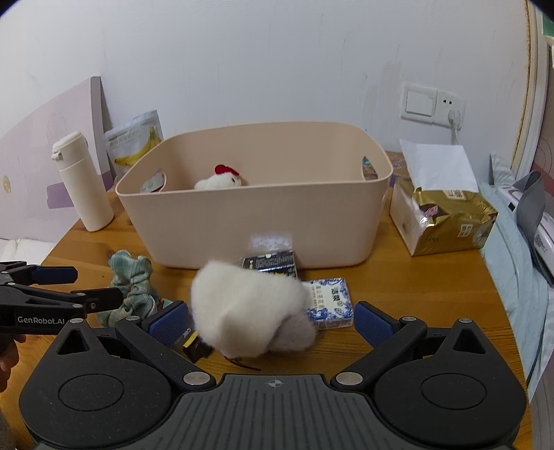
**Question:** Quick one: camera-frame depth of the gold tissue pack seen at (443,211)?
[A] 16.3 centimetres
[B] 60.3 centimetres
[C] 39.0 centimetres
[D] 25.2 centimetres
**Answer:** [D] 25.2 centimetres

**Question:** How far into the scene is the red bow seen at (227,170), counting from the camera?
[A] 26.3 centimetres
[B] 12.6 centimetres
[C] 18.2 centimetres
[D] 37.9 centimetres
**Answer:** [D] 37.9 centimetres

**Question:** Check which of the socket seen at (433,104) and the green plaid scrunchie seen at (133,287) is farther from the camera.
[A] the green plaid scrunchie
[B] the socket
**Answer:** [B] the socket

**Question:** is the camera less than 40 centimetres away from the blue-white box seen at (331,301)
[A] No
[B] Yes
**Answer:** [B] Yes

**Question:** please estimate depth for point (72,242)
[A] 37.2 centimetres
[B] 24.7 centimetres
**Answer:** [A] 37.2 centimetres

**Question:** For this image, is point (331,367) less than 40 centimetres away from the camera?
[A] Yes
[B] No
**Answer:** [A] Yes

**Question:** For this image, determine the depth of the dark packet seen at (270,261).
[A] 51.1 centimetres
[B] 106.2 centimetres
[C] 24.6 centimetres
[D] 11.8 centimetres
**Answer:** [C] 24.6 centimetres

